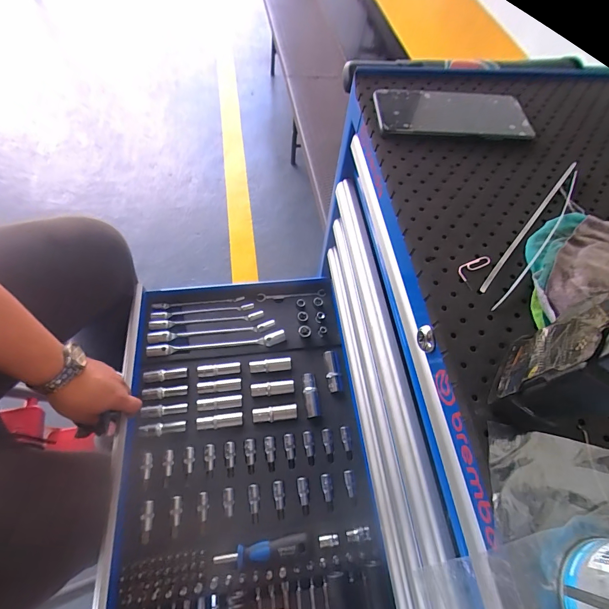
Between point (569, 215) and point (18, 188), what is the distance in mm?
2156

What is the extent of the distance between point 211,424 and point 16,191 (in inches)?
70.41

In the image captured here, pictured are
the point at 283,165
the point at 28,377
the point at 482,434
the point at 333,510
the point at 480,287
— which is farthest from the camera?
the point at 283,165

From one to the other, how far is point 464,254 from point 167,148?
6.442 ft

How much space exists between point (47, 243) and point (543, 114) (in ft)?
2.509

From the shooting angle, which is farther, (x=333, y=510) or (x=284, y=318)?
(x=284, y=318)

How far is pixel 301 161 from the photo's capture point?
5.845 feet

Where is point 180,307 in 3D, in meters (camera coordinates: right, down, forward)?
(-0.255, 0.007, 0.682)

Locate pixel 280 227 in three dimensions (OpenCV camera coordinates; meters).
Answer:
(-0.119, -0.376, 1.609)

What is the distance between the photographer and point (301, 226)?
5.266 feet

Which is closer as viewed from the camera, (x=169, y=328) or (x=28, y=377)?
(x=28, y=377)

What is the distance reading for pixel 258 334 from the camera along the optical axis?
2.168 ft

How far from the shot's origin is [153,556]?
0.472 m

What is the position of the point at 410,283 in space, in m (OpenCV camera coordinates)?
(0.089, -0.017, 0.278)

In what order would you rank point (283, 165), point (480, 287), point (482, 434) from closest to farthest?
point (482, 434), point (480, 287), point (283, 165)

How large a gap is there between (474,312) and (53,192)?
2002 millimetres

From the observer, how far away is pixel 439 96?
36.9 centimetres

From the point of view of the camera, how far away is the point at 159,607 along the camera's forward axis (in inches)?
18.05

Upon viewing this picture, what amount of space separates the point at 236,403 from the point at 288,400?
0.093 meters

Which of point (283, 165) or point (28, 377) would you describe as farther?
point (283, 165)

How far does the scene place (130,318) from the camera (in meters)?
0.647

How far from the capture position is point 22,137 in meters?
1.805

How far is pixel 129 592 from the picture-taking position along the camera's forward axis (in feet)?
1.480
